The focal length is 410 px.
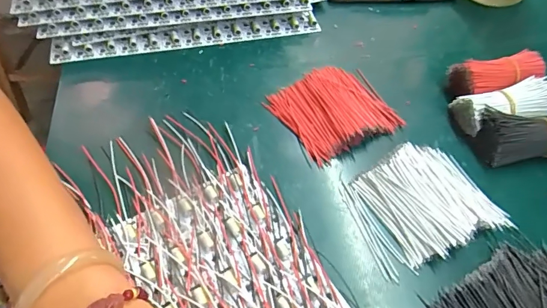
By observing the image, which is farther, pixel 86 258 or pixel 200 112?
pixel 200 112

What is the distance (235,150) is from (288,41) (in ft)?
0.544

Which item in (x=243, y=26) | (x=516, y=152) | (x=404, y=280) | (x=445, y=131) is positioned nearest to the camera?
(x=404, y=280)

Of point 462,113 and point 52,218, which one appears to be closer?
point 52,218

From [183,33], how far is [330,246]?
0.287 m

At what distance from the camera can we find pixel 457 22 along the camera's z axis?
51.1 centimetres

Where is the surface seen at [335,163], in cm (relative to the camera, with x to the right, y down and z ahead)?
(5.5, 0.9, 36.5)

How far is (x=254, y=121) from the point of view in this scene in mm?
389

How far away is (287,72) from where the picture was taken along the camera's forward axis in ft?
1.418

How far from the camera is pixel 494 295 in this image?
28.0 centimetres

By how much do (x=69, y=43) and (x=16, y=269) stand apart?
0.916 feet

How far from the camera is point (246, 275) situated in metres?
0.297

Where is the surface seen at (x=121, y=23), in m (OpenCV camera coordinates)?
(-0.161, -0.138, 0.437)

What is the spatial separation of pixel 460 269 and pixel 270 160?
0.557 ft

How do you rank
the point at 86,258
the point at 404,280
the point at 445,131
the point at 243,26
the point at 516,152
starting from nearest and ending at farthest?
the point at 86,258 → the point at 404,280 → the point at 516,152 → the point at 445,131 → the point at 243,26

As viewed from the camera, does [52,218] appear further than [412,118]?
No

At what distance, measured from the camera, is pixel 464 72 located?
39.2cm

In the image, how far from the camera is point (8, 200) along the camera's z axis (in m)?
0.250

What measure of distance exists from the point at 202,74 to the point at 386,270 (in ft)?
0.848

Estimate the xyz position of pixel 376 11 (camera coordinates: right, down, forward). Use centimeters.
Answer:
(12.5, -17.3, 50.2)

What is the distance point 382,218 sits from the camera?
330mm

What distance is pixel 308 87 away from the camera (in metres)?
0.393

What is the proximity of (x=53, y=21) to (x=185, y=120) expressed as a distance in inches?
7.16
